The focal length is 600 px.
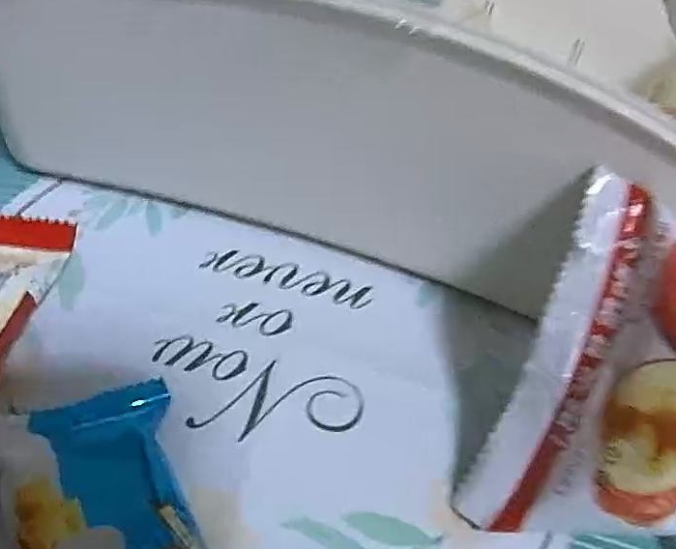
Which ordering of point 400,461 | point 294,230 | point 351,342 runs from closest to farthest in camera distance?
point 400,461, point 351,342, point 294,230

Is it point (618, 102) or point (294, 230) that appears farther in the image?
point (294, 230)

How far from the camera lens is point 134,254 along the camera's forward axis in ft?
0.57

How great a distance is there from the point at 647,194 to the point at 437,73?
60 mm

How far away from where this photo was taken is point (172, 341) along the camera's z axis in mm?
155

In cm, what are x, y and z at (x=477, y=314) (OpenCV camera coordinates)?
(4.6, 1.1, 19.0)

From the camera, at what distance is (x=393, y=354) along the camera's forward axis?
0.17 metres

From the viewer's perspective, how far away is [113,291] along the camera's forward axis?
0.16 m

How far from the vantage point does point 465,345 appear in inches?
7.08

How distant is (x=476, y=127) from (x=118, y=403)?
0.366ft

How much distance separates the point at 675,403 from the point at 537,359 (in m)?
0.04

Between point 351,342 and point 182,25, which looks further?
point 351,342

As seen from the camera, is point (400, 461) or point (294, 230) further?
point (294, 230)

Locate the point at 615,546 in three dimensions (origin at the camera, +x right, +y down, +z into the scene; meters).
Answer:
(0.086, 0.069, 0.146)

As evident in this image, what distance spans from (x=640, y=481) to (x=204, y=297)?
126 millimetres

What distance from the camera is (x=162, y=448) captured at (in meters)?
0.13

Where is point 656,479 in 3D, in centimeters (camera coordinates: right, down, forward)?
(7.6, 3.9, 11.6)

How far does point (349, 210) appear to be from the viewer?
0.581 feet

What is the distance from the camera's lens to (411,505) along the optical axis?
0.14 metres

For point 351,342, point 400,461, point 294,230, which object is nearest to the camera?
point 400,461

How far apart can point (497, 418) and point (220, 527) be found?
8.6cm

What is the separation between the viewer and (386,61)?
13.8 cm

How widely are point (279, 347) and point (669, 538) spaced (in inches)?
5.38
